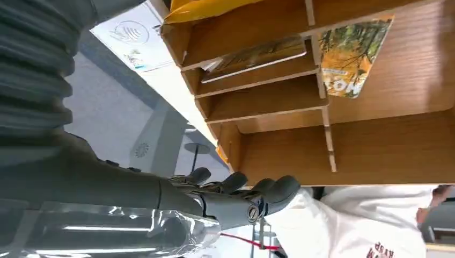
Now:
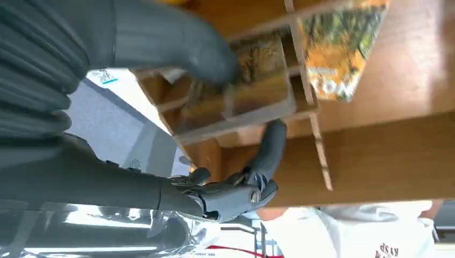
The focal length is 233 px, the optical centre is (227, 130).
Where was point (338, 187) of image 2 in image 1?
[342, 170]
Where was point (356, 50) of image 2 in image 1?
[364, 56]
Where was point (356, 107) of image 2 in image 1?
[361, 104]
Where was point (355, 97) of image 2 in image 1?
[360, 95]
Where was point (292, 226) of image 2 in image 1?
[294, 213]
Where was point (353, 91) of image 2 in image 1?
[360, 90]
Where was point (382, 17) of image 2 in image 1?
[388, 29]
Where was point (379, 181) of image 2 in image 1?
[375, 167]
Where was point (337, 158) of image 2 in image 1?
[341, 146]
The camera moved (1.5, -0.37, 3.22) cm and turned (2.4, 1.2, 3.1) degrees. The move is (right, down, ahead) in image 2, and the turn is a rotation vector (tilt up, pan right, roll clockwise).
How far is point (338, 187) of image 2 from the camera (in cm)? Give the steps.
Same point in image 1: (342, 170)
Lens distortion: small
Without the rotation = (342, 170) rotated by (-2.4, -1.2, -3.1) degrees = (339, 174)
Shift in y = 174 - 187 = -13 px
Pixels from centre = 174 - 130 = 44 px
Depth = (focal length * move down - pixels from centre * move ahead) / shift = (233 * (-0.37) - 44 * 3.22) / (-13) = (-86.21 - 141.68) / (-13) = -227.89 / (-13) = 17.5 cm
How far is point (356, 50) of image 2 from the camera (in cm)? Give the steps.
Same point in image 1: (364, 56)
Lens distortion: small
Without the rotation = (364, 56) rotated by (-2.4, -1.2, -3.1) degrees = (352, 60)
Shift in y = 60 - 50 = 10 px
Pixels from centre = 60 - 130 = -70 px
Depth = (focal length * move down - pixels from centre * move ahead) / shift = (233 * (-0.37) - (-70) * 3.22) / 10 = (-86.21 - (-225.4)) / 10 = 139.19 / 10 = 13.9 cm
